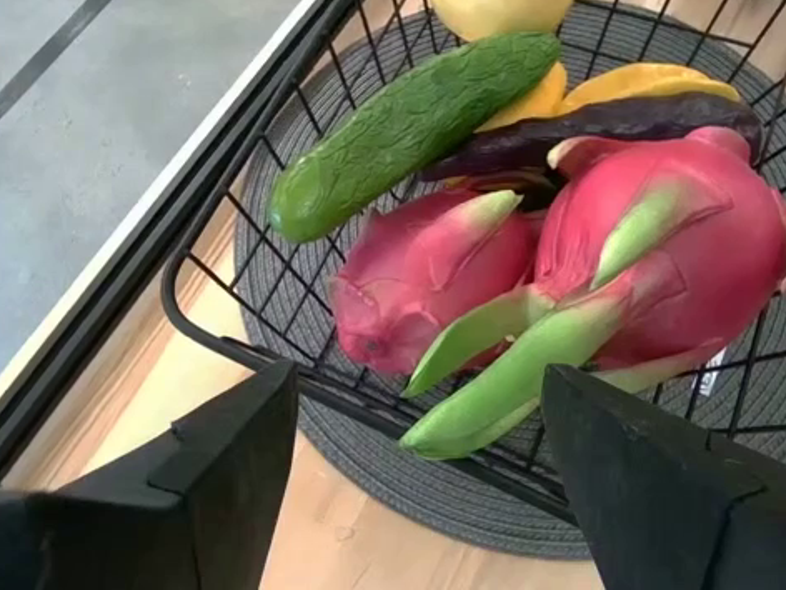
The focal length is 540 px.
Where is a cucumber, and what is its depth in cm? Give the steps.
Location: (442, 99)
Opposite edges: (383, 87), (432, 159)
Apparent size = sqrt((432 - 383)^2 + (159 - 87)^2) = 87 px
True size: about 3.8 cm
Depth = focal length * true size / apparent size = 540 * 3.8 / 87 = 23.6 cm
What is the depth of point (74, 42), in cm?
166.8
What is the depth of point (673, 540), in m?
0.068
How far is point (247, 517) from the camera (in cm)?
7.5
